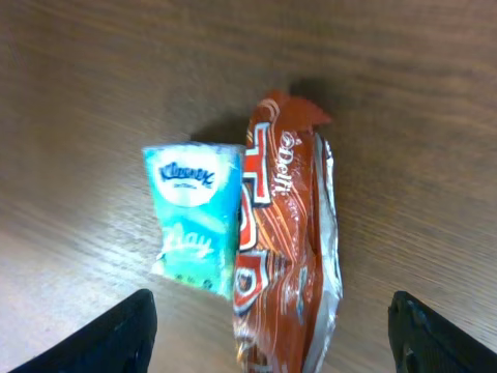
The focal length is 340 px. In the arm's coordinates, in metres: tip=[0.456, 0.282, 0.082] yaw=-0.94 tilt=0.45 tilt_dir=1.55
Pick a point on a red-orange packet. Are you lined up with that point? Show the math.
Red-orange packet: at (288, 284)
Where the gripper would land: (316, 247)
Offset right in the image ≈ -0.010 m
Offset up in the image ≈ -0.016 m
Image right, in the arm's axes = (cos(yaw), sin(yaw)) = (cos(-0.94), sin(-0.94)) = (0.590, -0.808)
Image up, in the arm's axes = (-sin(yaw), cos(yaw)) = (0.808, 0.590)
Move = offset right × image right + offset up × image up = -0.010 × (0.590, -0.808) + (-0.016) × (0.808, 0.590) = (-0.019, -0.001) m
New position = tip + move = (0.456, 0.282) + (-0.019, -0.001) = (0.437, 0.281) m
Length of the move = √((-0.019)² + (-0.001)²) = 0.019 m
Lined up (within 0.02 m)? 0.019 < 0.02, so yes
